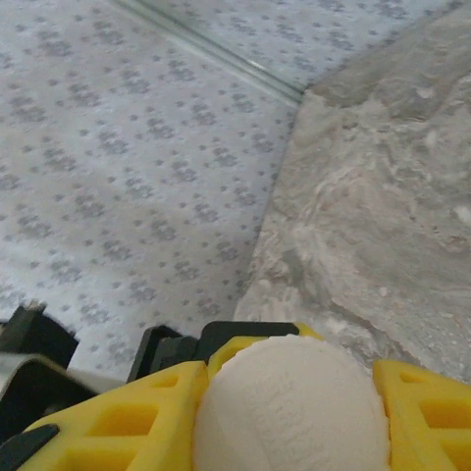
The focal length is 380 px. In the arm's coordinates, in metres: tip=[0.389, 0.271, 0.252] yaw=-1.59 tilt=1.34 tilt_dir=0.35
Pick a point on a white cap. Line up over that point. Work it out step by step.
White cap: pixel (293, 407)
Going straight down, the gripper lands at: (289, 381)
Offset right in the picture ≈ 0.010 m
Offset up in the picture ≈ -0.010 m
Picture right, in the arm's axes = (cos(yaw), sin(yaw)) = (cos(-1.59), sin(-1.59)) = (-0.019, -1.000)
Picture up, in the arm's axes = (-sin(yaw), cos(yaw)) = (1.000, -0.019)
Move = offset right × picture right + offset up × picture up = 0.010 × (-0.019, -1.000) + (-0.010) × (1.000, -0.019) = (-0.010, -0.010) m
New position = tip + move = (0.389, 0.271) + (-0.010, -0.010) = (0.379, 0.261) m
Distance to move = √((-0.010)² + (-0.010)²) = 0.014 m
Lined up before the move (within 0.02 m)? 0.014 < 0.02, so yes
